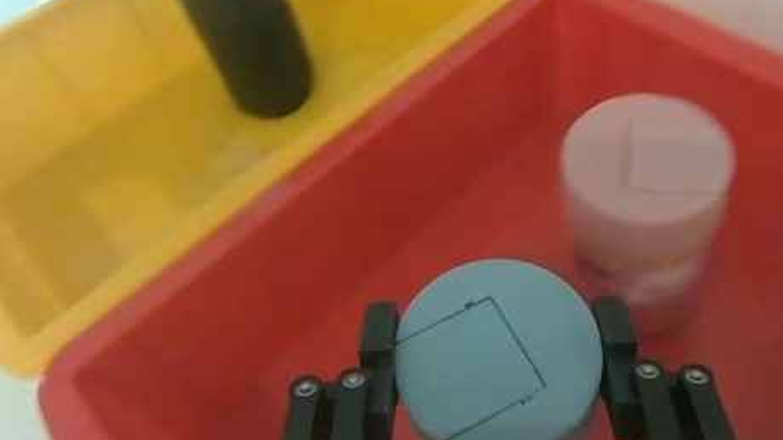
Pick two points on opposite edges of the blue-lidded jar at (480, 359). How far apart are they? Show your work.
Physical size ≈ 4.6 cm
Endpoints: (396, 359), (602, 359)
Size in pixels = 602 − 396 = 206 px
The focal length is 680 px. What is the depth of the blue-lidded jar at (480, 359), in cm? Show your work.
Depth = focal length × physical size / size in pixels = 680 × 4.6 / 206 = 15.2 cm
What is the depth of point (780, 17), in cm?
31.1
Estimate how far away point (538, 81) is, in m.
0.318
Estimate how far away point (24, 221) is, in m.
0.341
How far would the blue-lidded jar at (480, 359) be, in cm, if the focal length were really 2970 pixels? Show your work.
Depth = focal length × physical size / size in pixels = 2970 × 4.6 / 206 = 66.3 cm
